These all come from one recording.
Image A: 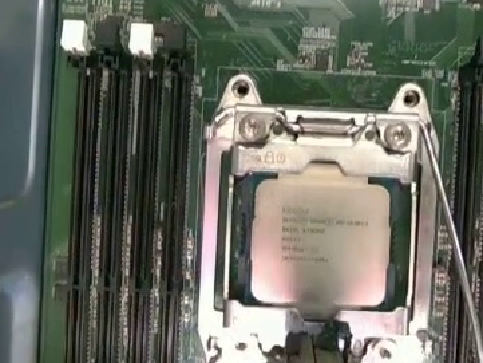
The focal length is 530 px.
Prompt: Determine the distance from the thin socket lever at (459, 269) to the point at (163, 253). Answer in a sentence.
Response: It comes to 3.9 inches.

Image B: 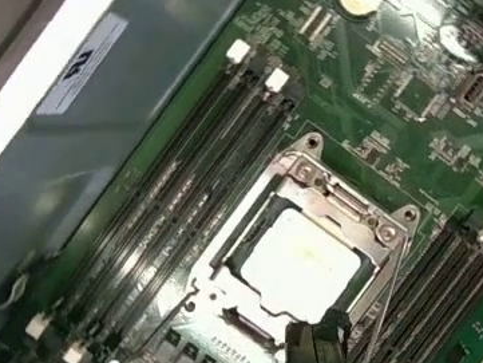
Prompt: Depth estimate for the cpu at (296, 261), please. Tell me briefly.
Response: Somewhere near 9.5 inches.

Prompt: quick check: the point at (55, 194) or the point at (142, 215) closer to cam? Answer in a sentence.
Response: The closer one is the point at (55, 194).

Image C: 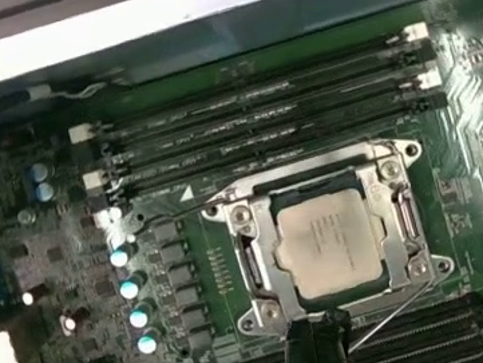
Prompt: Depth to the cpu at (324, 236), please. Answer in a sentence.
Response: I'd estimate 9.3 inches.

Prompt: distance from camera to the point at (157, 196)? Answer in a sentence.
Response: The depth is 9.8 inches.

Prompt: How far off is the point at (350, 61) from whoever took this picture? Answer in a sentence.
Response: Its depth is about 9.1 inches.

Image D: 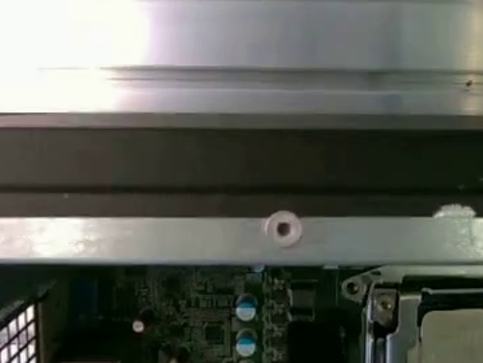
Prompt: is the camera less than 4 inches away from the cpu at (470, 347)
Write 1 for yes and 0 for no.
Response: 0

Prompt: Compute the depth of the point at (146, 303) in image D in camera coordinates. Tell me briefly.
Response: About 9.2 inches.

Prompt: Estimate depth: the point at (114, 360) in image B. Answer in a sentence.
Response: I'd estimate 10.0 inches.

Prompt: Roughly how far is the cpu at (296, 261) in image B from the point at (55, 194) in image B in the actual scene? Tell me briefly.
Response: 4.2 inches

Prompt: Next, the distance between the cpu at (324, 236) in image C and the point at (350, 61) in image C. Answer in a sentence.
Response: It comes to 3.1 inches.

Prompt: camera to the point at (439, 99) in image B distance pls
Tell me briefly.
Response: 9.3 inches.

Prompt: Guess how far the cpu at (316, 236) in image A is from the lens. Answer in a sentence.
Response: Its depth is about 6.7 inches.

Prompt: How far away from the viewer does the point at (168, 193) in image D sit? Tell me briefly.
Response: Roughly 2.8 inches from the viewpoint.

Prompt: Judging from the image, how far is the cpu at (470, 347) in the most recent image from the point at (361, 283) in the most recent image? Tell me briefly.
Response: About 2.0 inches apart.

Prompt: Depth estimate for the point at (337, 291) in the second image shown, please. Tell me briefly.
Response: About 9.5 inches from the camera.

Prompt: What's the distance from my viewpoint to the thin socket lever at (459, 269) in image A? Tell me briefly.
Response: Around 6.8 inches.

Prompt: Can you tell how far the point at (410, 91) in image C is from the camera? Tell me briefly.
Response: 9.1 inches, roughly.

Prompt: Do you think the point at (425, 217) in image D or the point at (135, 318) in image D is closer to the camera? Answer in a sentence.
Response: It's the point at (425, 217) in image D.

